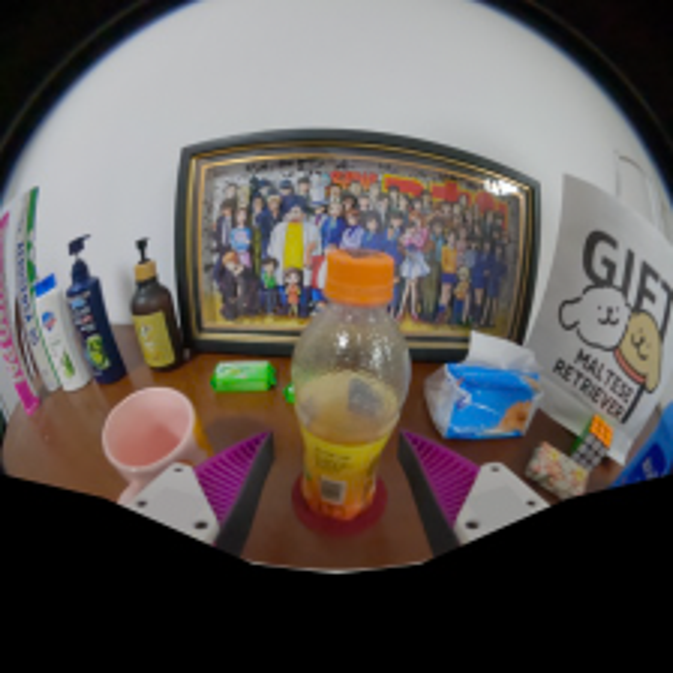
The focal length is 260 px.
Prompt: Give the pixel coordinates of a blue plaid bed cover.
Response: Blue plaid bed cover not visible

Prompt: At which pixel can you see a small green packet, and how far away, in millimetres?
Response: column 244, row 377, 335 millimetres

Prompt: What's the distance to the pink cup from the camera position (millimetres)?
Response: ~192 millimetres

